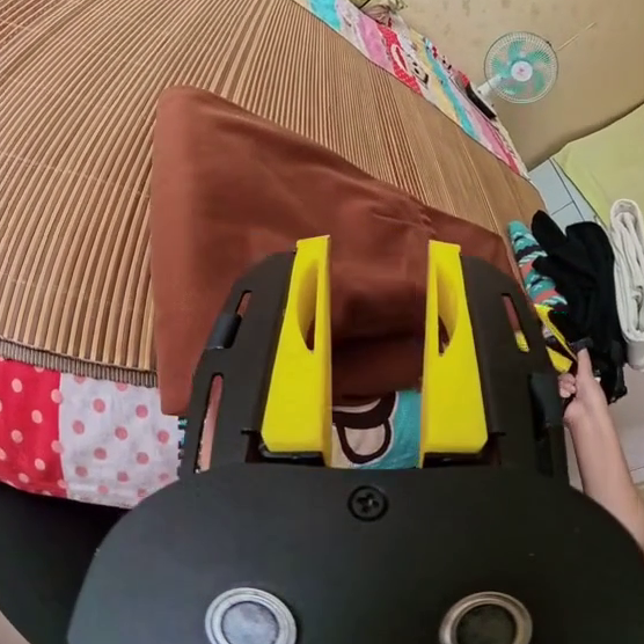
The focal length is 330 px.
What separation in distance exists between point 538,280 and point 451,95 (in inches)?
38.18

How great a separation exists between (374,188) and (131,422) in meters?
0.379

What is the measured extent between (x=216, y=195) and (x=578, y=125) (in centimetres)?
287.1

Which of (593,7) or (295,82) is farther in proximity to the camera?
(593,7)

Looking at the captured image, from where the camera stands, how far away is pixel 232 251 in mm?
261

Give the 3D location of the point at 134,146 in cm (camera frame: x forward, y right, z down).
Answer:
(28.6, -20.5, -16.8)

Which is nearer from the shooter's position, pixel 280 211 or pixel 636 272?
pixel 280 211

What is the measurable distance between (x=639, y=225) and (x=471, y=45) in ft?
5.135

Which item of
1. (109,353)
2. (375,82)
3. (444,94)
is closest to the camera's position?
(109,353)

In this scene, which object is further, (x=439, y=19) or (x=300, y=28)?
(x=439, y=19)

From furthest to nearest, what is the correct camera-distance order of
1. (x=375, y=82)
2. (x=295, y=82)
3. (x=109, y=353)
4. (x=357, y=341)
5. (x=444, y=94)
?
(x=444, y=94) > (x=375, y=82) > (x=295, y=82) > (x=357, y=341) > (x=109, y=353)

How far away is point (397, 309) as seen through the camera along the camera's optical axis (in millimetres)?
321

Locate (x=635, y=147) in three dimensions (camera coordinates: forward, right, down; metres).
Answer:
(1.470, 2.364, -1.212)

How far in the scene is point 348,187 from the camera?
37.7 cm

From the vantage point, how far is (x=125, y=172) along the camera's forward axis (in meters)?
0.274

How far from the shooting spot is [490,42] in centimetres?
125.5

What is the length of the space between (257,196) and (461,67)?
2018 mm

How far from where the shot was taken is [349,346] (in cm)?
32.3

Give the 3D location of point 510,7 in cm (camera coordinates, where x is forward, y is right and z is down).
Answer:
(102.1, 98.1, -169.5)

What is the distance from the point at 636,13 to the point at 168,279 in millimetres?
2783

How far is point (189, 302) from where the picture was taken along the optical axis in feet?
0.762

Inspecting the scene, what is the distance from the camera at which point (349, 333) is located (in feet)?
0.975

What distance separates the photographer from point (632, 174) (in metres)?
1.520
